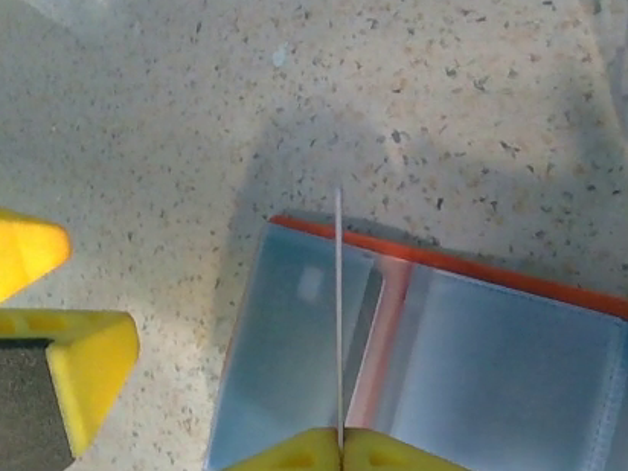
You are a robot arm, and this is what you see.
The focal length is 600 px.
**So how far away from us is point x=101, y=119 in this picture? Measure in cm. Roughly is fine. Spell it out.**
thirty-three centimetres

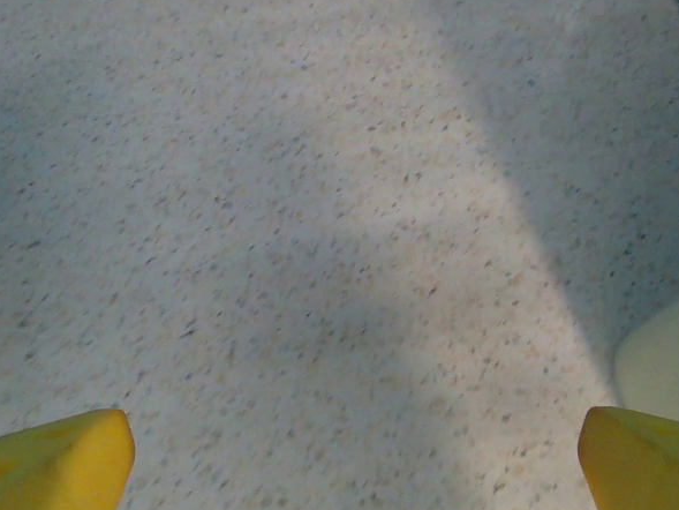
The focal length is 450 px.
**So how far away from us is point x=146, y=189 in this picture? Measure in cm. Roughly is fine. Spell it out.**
twenty-five centimetres

